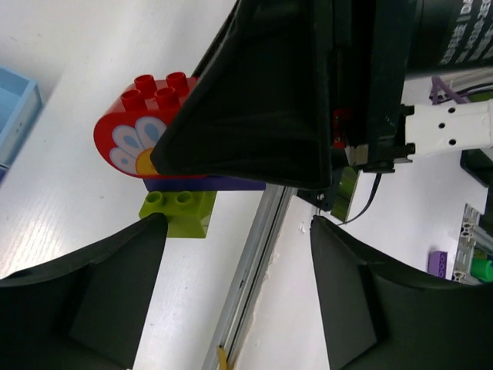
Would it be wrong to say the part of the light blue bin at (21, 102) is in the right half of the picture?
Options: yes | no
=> yes
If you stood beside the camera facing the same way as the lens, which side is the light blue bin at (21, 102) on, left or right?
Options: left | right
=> left
